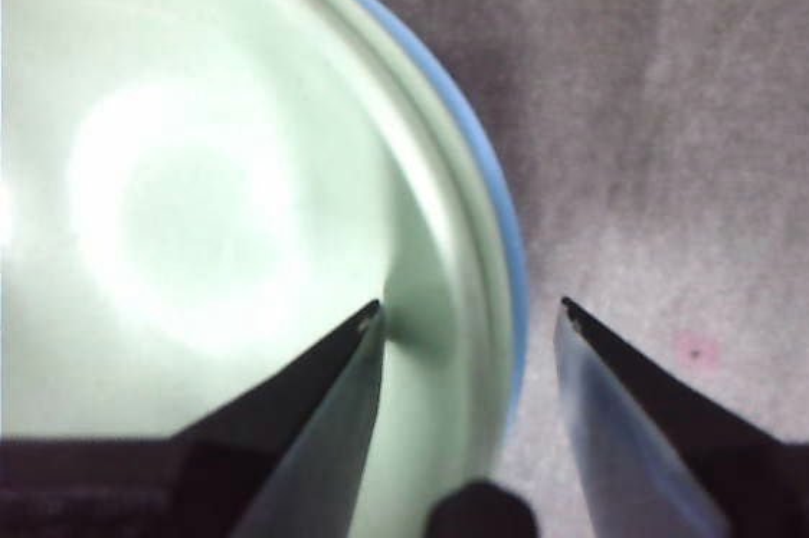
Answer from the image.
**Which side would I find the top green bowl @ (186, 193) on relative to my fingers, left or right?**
left

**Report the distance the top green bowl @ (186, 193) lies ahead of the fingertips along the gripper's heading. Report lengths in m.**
approx. 0.013 meters

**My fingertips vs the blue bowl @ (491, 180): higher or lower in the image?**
lower

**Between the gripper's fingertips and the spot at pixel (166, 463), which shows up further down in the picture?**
the spot at pixel (166, 463)

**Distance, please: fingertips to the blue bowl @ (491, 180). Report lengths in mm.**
approx. 36 millimeters

